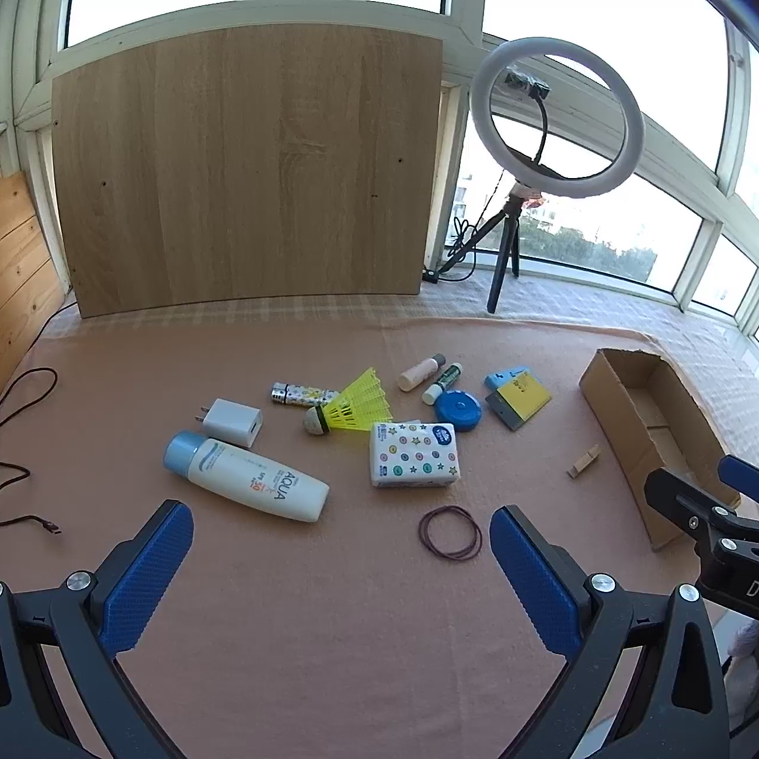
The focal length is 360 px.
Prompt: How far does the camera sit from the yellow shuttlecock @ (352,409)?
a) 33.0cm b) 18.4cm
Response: a

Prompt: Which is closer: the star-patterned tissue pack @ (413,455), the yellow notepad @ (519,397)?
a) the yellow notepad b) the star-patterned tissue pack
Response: b

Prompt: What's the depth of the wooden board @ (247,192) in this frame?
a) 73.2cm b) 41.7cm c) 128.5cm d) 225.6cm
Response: b

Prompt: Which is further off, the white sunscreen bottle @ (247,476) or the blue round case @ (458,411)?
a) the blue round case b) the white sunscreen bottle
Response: a

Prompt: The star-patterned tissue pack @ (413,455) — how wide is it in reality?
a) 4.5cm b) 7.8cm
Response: b

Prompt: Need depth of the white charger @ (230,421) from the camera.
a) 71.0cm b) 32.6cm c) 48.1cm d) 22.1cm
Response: b

